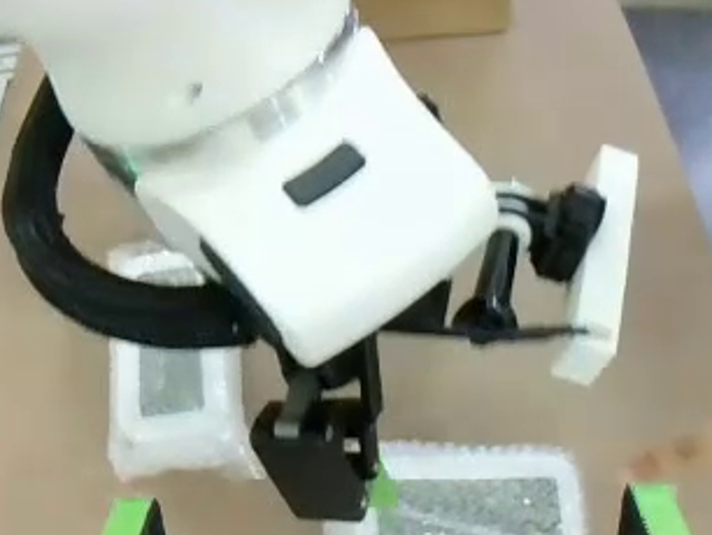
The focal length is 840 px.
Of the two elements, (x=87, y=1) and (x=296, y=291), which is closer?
(x=87, y=1)

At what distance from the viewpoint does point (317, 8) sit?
7.98 inches

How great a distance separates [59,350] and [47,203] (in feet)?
1.210

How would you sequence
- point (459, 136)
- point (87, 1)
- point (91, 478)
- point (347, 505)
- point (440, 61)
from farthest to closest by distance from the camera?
point (440, 61), point (459, 136), point (91, 478), point (347, 505), point (87, 1)

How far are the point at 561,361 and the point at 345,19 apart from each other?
112 millimetres

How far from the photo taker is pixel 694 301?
607 millimetres

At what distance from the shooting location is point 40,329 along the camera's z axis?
60.6 cm

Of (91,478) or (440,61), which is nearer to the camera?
(91,478)

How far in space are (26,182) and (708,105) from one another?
2033mm

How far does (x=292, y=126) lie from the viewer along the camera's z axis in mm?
210

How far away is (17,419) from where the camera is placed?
56.6cm

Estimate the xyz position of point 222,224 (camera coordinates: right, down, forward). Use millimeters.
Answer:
(-33, -11, 208)

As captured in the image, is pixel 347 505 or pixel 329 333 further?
pixel 347 505

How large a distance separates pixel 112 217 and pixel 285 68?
495mm

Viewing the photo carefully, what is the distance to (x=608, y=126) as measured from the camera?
27.80 inches

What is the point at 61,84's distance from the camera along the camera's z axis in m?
0.208

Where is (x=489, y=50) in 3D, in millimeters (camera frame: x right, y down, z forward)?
(123, -201, 760)

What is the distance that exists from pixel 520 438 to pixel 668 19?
6.370ft

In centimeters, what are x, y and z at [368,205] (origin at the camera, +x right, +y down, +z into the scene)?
(0.3, -1.5, 20.2)

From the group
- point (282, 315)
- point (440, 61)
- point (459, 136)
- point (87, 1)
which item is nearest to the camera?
point (87, 1)

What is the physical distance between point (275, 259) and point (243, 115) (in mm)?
37

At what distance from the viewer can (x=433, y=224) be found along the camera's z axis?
20.0 centimetres

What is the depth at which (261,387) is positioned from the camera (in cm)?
57.8
